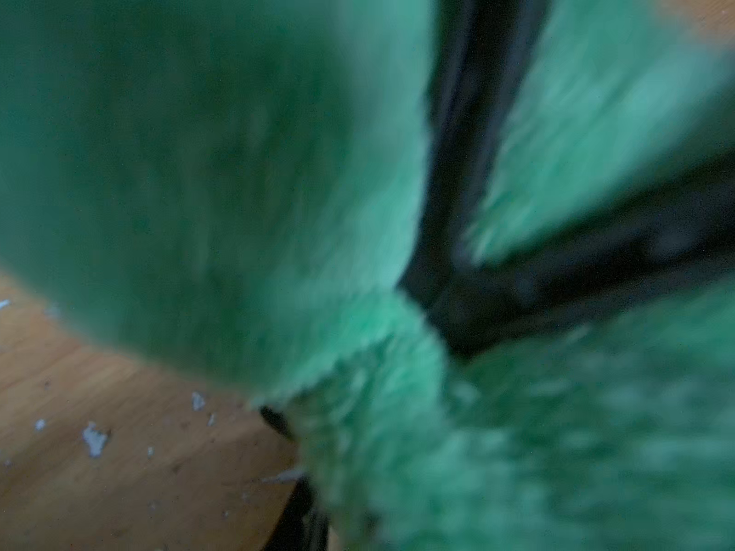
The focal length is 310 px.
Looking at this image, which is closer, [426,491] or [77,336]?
[426,491]

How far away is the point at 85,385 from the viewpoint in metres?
0.09

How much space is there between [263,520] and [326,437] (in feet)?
0.20

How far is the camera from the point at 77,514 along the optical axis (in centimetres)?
8.3

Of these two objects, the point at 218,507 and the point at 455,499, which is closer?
the point at 455,499

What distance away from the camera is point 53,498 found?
83 millimetres

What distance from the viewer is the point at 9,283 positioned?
9.1cm

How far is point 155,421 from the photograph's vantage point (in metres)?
0.09

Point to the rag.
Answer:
(245, 191)

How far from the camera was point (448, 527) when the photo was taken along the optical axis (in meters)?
0.04

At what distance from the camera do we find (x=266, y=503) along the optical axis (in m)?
0.09

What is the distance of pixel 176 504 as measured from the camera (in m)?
0.09

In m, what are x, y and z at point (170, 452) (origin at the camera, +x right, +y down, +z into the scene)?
(-0.058, 0.049, 0.089)

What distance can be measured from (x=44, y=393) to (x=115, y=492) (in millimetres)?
34

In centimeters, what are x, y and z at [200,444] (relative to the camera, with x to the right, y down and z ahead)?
(-5.0, 4.7, 9.1)
